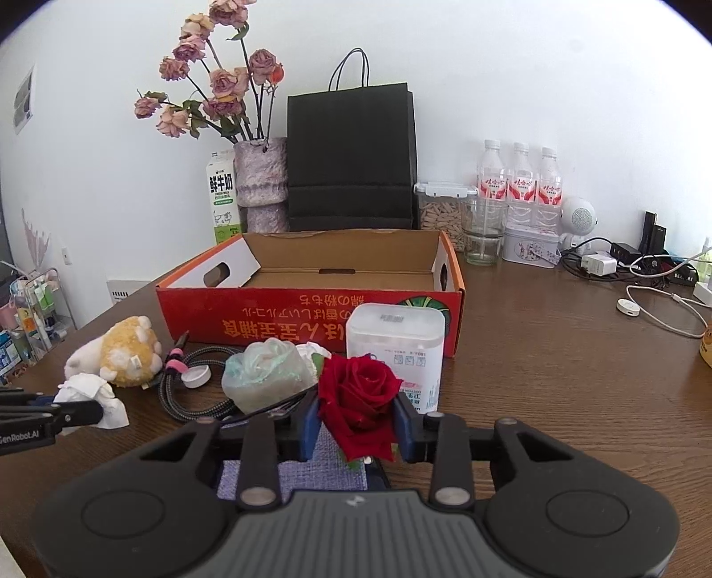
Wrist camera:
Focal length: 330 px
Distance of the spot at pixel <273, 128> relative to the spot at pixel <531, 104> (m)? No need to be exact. roughly 0.59 m
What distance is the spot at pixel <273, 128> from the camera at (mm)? roughly 682 mm
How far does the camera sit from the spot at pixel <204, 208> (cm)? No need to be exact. roughly 83 cm
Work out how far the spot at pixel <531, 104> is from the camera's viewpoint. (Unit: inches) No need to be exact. roughly 20 in
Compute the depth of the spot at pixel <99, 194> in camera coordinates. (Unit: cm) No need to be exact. roughly 91 cm
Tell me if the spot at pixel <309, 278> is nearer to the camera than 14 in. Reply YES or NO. NO
